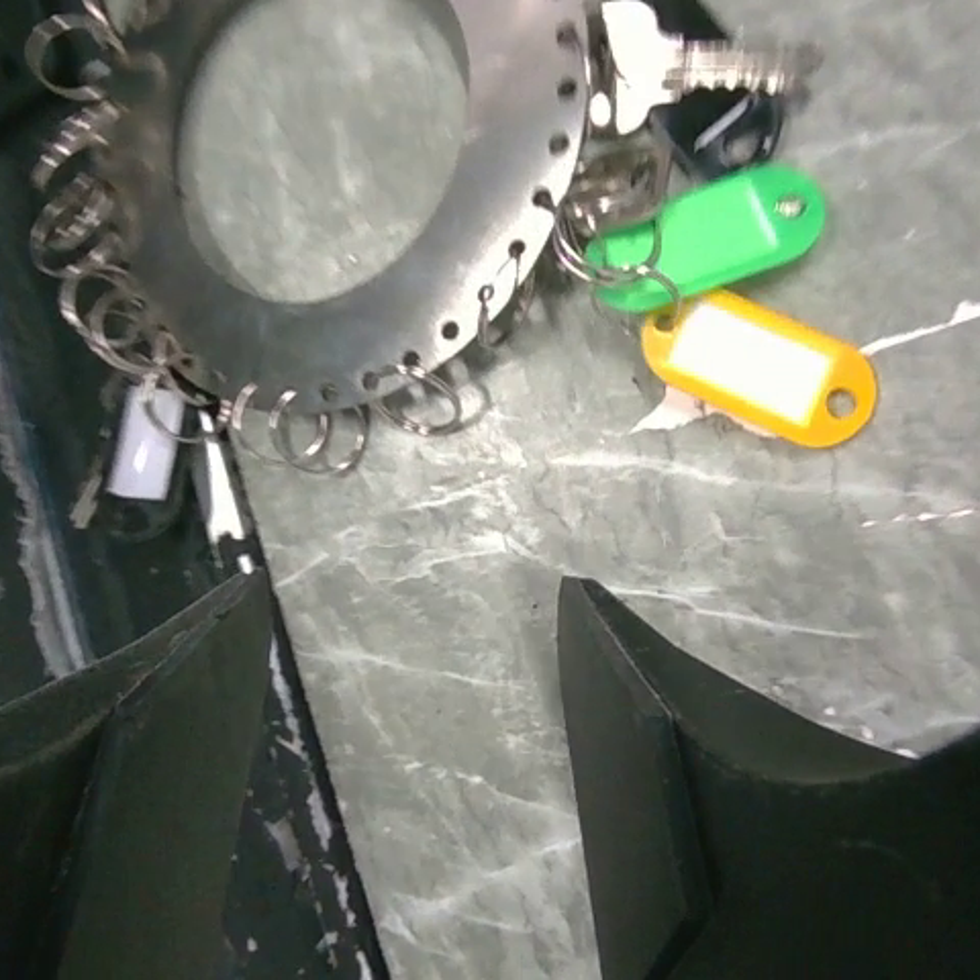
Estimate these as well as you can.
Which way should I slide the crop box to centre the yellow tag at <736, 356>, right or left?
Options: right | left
right
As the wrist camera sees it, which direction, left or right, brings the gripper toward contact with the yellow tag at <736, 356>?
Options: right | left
right
